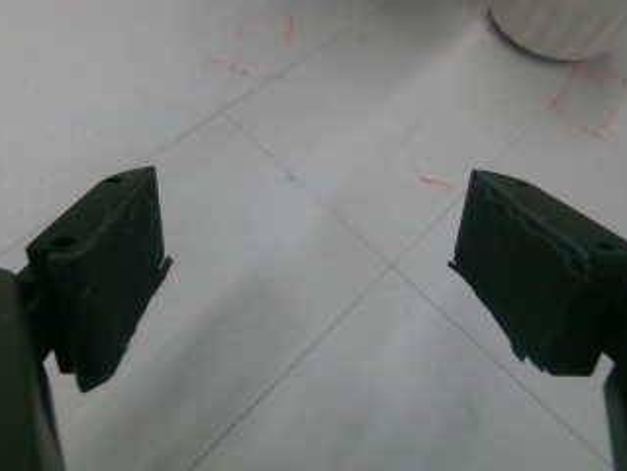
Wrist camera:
Is pixel (441, 295) or is pixel (312, 104) the farther one from the camera?
Answer: pixel (312, 104)
At what distance from the camera does pixel (492, 418) appear? No need to be exact.
Answer: roughly 132 millimeters
the depth at pixel (10, 244)? No need to be exact.
Answer: roughly 134 millimeters
Pixel (249, 248) — depth? No need to be exact.
Answer: roughly 146 millimeters
